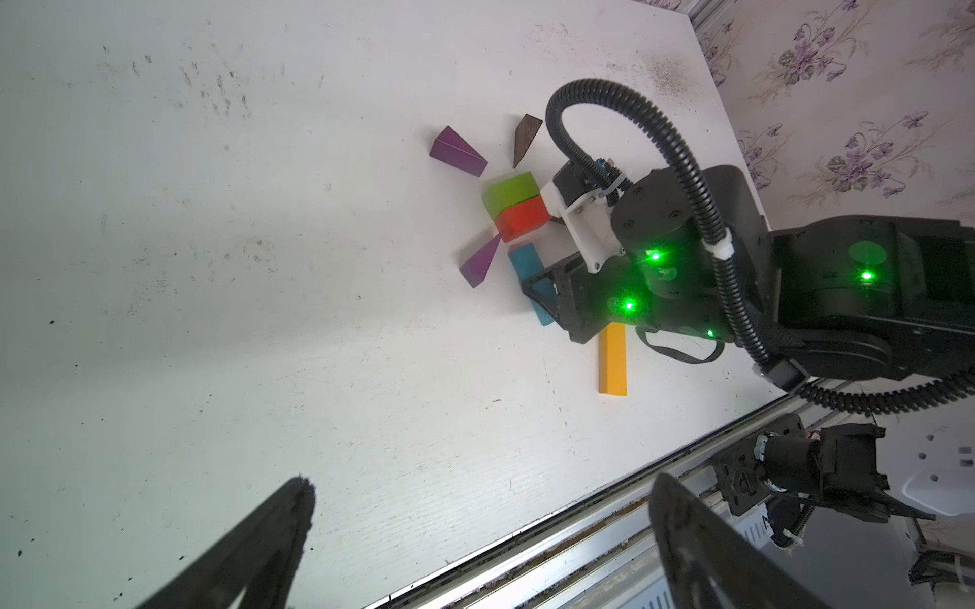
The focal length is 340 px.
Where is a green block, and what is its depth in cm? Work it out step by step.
Position in the image: (512, 191)
Endpoints: (485, 207), (534, 179)
Span in the image = sqrt((534 - 485)**2 + (207 - 179)**2) = 56 px
True span ~ 6.7 cm
Depth = focal length * true span / span in the image = 340 * 6.7 / 56 = 40.7 cm
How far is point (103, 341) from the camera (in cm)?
25.6
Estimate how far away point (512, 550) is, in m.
0.332
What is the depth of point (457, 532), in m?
0.316
